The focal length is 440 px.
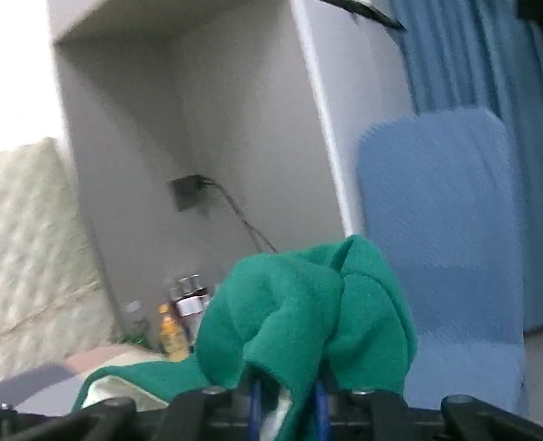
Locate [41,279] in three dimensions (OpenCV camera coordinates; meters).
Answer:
(-0.514, 0.119, 0.892)

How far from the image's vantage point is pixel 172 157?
1.322 metres

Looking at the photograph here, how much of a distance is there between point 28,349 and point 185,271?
0.562 metres

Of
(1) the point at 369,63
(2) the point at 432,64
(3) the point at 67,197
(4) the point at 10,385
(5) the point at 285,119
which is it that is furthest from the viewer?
(2) the point at 432,64

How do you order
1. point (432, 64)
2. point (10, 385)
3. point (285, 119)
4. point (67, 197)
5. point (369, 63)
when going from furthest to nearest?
point (432, 64) > point (369, 63) > point (285, 119) > point (67, 197) > point (10, 385)

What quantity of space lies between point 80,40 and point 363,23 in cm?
89.9

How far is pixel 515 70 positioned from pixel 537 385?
1.190m

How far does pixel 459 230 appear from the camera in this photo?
99.5 centimetres

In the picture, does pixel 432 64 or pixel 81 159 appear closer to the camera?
pixel 81 159

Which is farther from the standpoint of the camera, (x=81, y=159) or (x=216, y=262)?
(x=216, y=262)

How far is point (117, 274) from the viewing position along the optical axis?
43.91 inches

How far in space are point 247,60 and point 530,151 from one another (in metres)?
1.118

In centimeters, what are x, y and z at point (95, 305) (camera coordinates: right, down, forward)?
(-42.3, 19.6, 99.4)

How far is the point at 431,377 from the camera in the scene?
2.915ft

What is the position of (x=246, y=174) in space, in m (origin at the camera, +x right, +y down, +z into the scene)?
(-0.072, -0.135, 1.297)

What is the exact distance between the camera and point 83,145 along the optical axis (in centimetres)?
107.7

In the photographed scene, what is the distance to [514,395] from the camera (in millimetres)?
745

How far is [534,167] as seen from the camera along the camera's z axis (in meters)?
1.498

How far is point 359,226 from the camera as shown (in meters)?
1.176

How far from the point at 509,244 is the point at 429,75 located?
1.009m

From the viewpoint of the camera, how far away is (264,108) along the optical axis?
3.968 feet

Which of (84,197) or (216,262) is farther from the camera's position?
(216,262)

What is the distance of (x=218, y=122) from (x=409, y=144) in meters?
0.571
